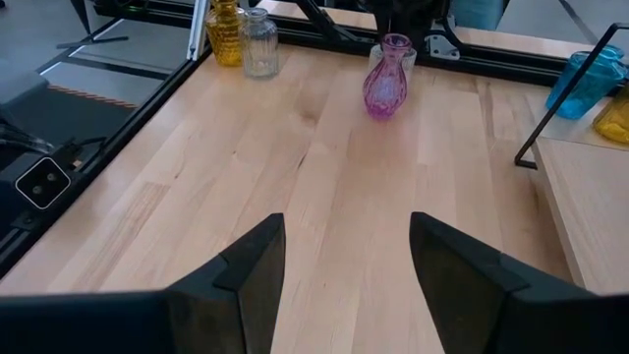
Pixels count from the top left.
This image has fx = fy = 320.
Lateral offset, tool tip to the ribbed pink vase (inches)? No need to be exact. Answer: 3 inches right
How far should the end effector advance along its axis to be level with the ribbed pink vase (inches)? No need to be exact. Answer: 14 inches
